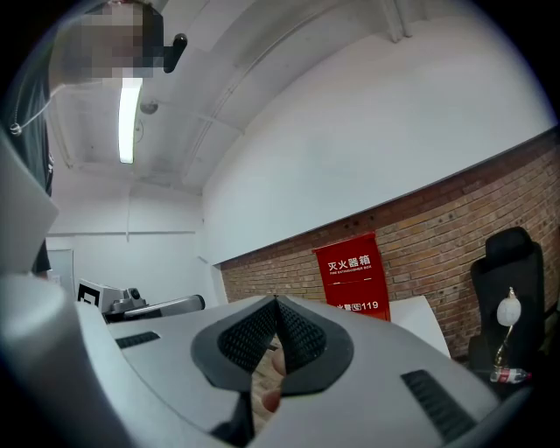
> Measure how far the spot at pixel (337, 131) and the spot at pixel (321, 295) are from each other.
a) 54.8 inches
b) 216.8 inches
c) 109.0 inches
a
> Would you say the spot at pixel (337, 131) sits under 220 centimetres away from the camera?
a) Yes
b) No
a
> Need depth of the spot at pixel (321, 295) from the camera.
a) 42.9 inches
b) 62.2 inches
a
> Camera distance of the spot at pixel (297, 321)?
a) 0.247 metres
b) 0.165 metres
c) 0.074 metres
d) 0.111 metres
c
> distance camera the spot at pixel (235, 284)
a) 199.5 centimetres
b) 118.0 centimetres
a
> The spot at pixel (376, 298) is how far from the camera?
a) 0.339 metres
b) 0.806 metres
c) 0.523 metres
c
